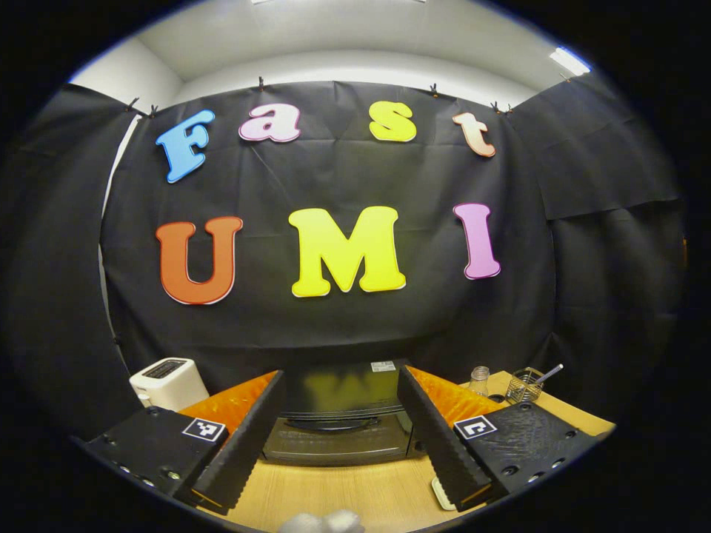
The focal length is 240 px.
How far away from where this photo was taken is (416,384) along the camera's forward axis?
115mm

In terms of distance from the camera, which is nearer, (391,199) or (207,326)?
(207,326)

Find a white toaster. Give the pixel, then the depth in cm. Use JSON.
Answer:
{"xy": [169, 383], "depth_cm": 31.6}

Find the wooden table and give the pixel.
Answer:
[346,496]

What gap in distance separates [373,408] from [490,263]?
0.643 metres

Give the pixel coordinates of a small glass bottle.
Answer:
[480, 380]

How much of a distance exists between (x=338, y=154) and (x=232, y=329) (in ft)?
2.224

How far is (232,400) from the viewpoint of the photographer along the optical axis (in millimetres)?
89

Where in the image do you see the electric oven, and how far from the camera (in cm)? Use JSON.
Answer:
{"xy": [339, 418], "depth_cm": 24.8}

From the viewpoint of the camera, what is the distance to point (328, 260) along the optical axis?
2.095 ft

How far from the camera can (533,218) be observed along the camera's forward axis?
67.9 cm

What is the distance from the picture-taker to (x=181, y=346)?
19.81 inches

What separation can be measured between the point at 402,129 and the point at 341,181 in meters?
0.373

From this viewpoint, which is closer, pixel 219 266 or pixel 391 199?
pixel 219 266

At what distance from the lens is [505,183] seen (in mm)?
717

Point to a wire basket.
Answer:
(524, 386)

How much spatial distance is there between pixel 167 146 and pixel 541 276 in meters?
1.449

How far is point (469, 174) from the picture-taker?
2.460ft

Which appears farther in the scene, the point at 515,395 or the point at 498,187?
the point at 498,187

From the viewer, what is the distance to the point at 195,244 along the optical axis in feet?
1.839

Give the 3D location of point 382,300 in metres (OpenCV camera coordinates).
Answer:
(0.074, 0.104, 0.636)

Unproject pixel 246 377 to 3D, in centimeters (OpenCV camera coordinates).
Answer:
(-29.4, 34.8, 53.3)
